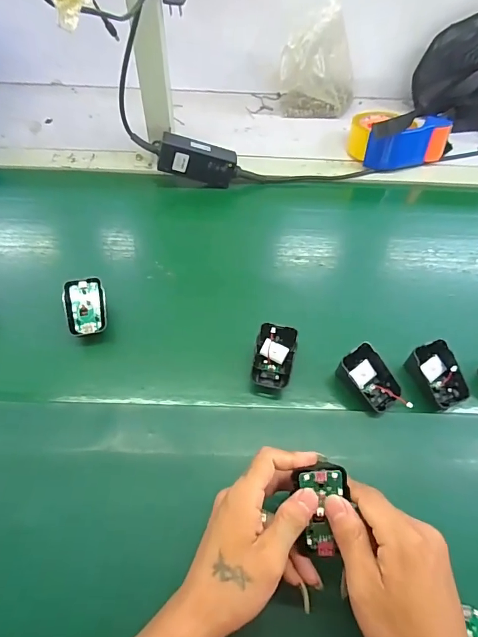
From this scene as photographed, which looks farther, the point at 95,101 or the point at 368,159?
the point at 95,101

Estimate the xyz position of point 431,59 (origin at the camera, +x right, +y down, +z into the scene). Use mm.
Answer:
(350, -471, 718)

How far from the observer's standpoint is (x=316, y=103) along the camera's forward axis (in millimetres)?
752

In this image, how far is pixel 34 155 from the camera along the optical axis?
2.198ft

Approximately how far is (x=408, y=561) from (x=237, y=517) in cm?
11.4

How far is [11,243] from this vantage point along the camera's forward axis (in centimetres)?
55.1

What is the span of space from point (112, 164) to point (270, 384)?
0.472m

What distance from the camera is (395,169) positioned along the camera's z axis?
67.2cm

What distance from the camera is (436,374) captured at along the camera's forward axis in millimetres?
434

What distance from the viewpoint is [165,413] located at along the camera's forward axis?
404mm

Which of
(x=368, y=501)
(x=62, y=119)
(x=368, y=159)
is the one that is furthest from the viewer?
(x=62, y=119)

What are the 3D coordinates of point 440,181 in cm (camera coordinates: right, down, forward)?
(35.0, -23.7, 68.6)

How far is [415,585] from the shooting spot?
0.249 metres

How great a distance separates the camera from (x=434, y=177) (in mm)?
683

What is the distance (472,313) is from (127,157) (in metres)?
0.582

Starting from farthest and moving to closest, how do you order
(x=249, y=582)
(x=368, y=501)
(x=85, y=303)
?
1. (x=85, y=303)
2. (x=368, y=501)
3. (x=249, y=582)

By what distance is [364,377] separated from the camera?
1.402 ft

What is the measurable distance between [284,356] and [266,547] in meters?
0.208

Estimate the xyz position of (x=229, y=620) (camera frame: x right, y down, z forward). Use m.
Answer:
(-0.006, 0.193, 0.251)

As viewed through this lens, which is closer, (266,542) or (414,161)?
(266,542)

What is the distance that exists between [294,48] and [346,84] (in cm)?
13.0

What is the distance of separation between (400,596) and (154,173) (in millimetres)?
610

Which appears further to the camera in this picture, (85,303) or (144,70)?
(144,70)
